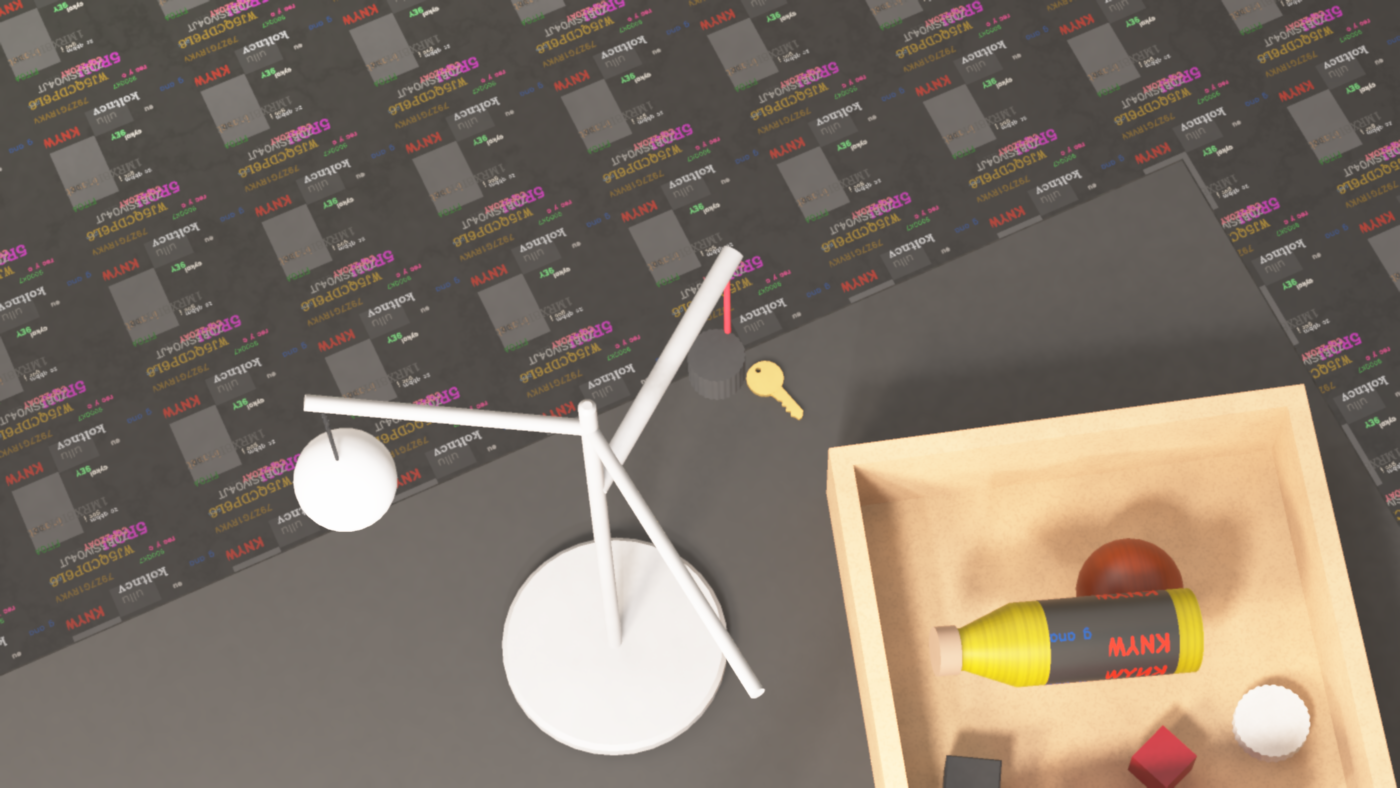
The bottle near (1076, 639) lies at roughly 2.0 m from the camera.
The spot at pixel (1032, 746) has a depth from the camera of 2.1 m.
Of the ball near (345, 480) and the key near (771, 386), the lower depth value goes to the ball.
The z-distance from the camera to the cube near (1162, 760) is 2.1 m.
